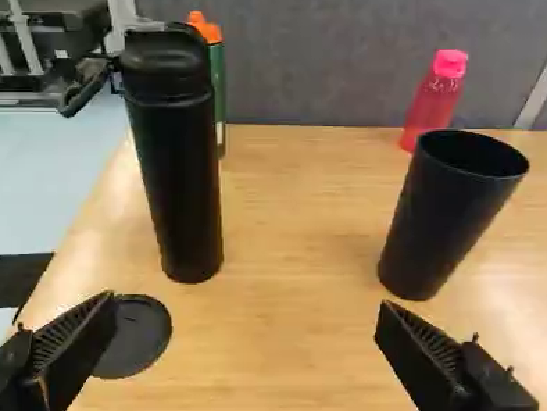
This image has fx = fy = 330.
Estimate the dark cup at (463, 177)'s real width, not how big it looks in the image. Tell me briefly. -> The true width of the dark cup at (463, 177) is 0.080 m.
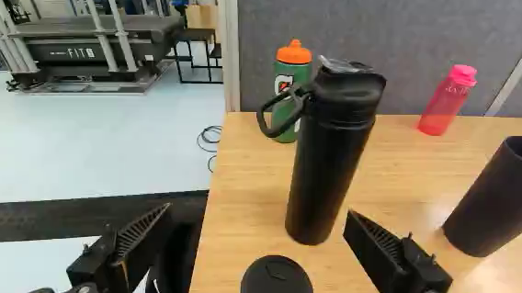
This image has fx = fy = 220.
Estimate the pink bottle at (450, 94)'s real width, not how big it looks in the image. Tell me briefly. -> The true width of the pink bottle at (450, 94) is 0.067 m.
